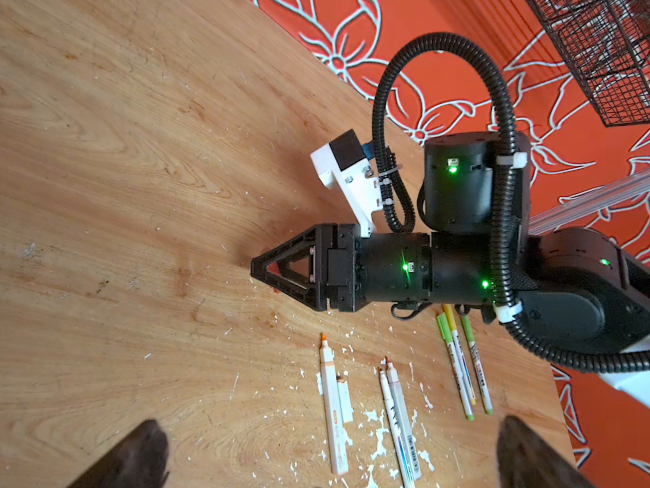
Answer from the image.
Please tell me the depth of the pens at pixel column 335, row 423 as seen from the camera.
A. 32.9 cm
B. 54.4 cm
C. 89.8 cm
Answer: A
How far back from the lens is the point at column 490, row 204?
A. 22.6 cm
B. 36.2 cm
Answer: A
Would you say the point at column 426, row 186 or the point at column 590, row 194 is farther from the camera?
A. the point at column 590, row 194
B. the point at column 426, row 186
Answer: A
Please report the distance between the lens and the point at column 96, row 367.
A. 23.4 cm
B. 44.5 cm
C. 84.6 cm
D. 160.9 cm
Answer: A
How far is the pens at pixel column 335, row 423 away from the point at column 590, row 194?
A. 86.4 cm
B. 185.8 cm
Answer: A
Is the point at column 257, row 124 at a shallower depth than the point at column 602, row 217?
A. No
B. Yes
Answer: B
